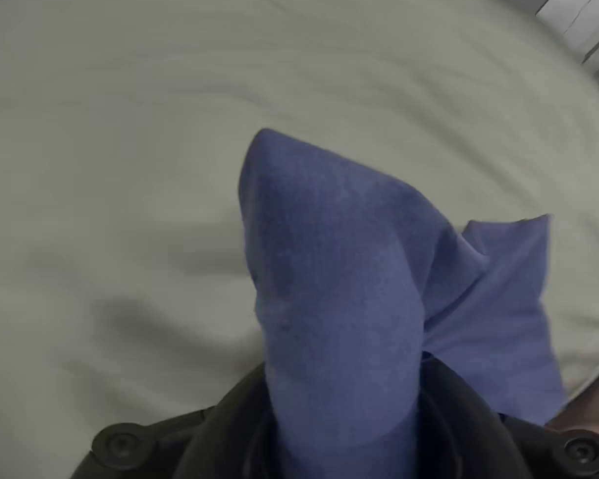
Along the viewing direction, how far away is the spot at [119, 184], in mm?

approx. 156 mm

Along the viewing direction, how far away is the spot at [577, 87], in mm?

approx. 382 mm

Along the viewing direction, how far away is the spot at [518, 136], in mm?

approx. 234 mm

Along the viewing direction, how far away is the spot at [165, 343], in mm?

approx. 138 mm

